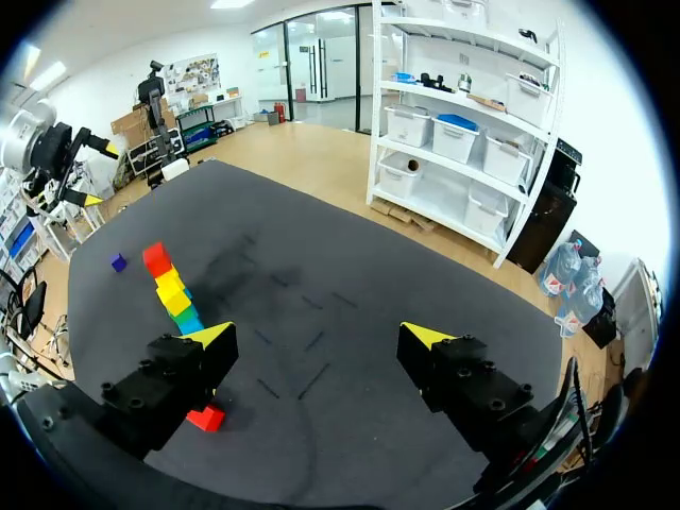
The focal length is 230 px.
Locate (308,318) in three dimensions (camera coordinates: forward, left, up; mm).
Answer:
(299, 24, -97)

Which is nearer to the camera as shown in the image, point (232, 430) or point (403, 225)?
point (232, 430)

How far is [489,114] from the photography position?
807 mm

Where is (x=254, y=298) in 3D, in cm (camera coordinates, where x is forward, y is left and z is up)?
(32.2, 10.8, -7.5)

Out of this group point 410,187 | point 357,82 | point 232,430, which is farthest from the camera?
point 357,82

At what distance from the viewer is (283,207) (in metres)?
0.49

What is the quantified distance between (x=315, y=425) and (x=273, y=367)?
0.09 m

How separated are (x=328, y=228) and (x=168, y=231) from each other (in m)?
0.39

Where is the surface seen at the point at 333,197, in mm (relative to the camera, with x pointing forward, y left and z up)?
(1847, -56, 425)

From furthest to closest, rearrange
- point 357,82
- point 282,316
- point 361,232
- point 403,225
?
point 357,82
point 403,225
point 361,232
point 282,316

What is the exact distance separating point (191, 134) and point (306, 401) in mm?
3869

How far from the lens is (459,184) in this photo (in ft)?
4.92

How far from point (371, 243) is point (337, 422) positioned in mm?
296

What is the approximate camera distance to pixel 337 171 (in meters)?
2.17

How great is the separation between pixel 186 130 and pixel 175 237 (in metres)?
3.76

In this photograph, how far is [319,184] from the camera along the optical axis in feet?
6.56

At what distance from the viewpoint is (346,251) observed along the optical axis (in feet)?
1.27

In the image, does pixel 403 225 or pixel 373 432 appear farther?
pixel 403 225

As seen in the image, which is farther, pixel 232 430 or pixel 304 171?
pixel 304 171

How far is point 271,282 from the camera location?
1.129 feet

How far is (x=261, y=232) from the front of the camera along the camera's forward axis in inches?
16.97

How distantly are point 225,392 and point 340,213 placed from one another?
0.39 meters

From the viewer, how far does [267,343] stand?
0.887ft
